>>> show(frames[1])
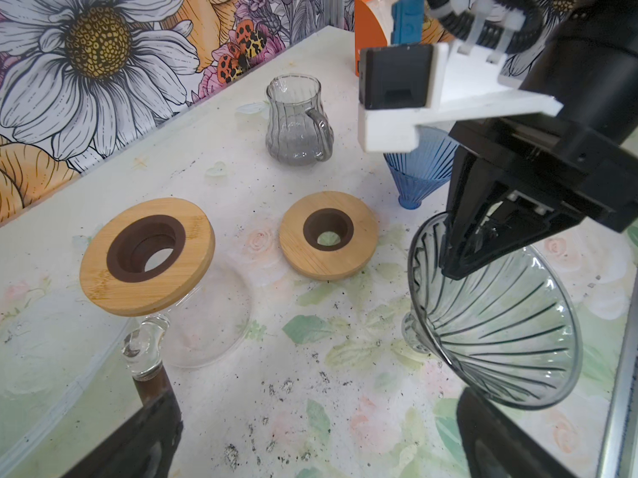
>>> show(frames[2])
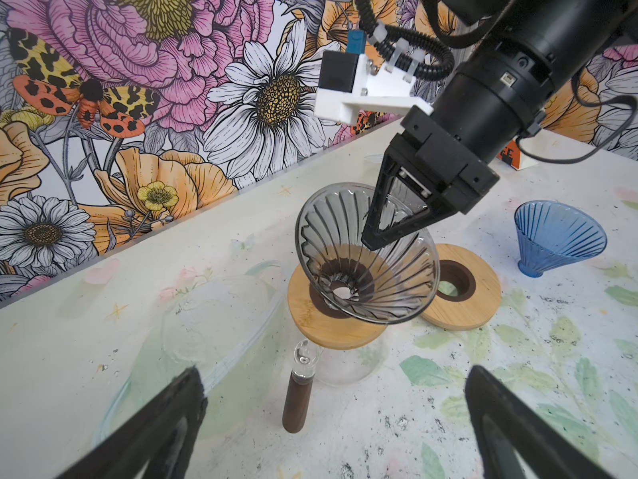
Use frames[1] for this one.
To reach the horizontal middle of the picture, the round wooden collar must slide right.
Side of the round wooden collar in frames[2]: right.
